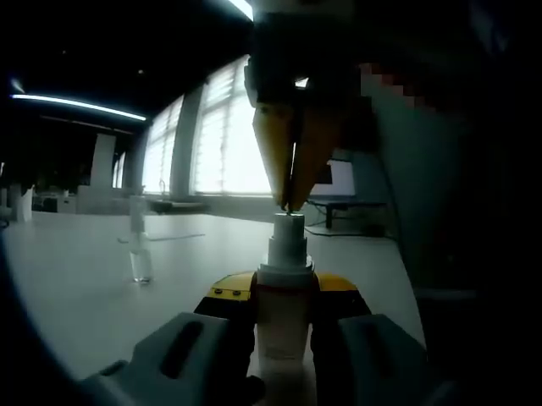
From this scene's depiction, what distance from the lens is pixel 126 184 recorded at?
372.7 centimetres

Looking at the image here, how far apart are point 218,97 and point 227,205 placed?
4.757ft

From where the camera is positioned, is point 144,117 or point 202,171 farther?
point 144,117

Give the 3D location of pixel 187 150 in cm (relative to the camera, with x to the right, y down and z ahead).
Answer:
(-124.8, -64.6, 226.7)

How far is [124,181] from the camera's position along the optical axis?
150.98 inches

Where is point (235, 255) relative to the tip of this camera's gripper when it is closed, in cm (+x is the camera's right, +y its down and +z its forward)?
(-8.8, 8.0, 25.2)

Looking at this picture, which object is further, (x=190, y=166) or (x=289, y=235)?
(x=190, y=166)

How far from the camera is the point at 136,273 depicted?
0.576 feet

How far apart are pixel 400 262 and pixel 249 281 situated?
0.348 m

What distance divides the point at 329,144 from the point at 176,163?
2.833 metres

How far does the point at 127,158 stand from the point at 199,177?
12.982 ft

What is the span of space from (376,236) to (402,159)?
614mm

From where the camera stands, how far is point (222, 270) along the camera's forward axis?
0.282 m

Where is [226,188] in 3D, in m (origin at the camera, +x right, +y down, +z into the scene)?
(-0.512, -0.080, 1.817)

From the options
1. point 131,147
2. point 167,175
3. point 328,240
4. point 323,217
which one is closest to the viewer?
point 328,240

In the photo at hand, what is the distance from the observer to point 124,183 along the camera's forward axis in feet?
12.561

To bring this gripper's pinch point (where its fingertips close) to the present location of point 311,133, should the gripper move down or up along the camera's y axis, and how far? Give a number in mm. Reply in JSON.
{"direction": "up", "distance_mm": 82}

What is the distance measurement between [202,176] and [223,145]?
0.484 m

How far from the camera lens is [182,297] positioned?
172 millimetres

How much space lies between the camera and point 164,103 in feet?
10.244

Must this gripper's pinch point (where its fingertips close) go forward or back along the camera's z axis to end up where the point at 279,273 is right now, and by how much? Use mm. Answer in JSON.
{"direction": "back", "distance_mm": 43}

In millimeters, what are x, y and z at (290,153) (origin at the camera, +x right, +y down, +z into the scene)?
(7, -20, 85)

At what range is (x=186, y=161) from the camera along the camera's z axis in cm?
224.9

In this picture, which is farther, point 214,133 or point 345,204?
point 214,133

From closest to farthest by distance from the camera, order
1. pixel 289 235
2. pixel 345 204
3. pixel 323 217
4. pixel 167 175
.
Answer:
1. pixel 289 235
2. pixel 345 204
3. pixel 323 217
4. pixel 167 175

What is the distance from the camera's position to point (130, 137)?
3.807 metres

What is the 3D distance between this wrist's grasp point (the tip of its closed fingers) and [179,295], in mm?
147
